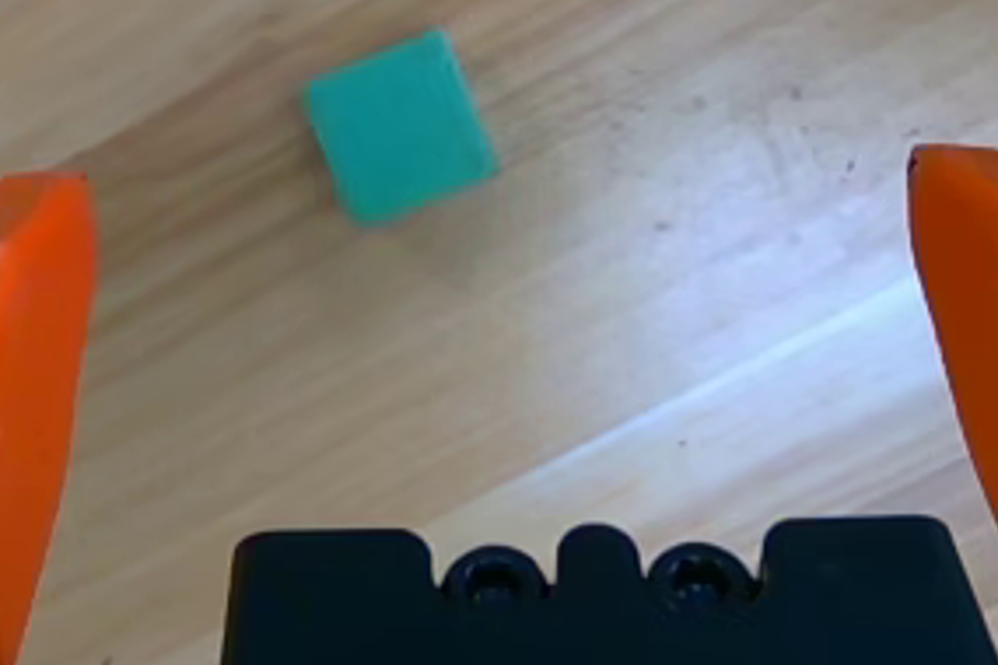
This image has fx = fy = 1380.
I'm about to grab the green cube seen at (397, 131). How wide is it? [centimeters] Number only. 4
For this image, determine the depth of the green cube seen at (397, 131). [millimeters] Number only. 348
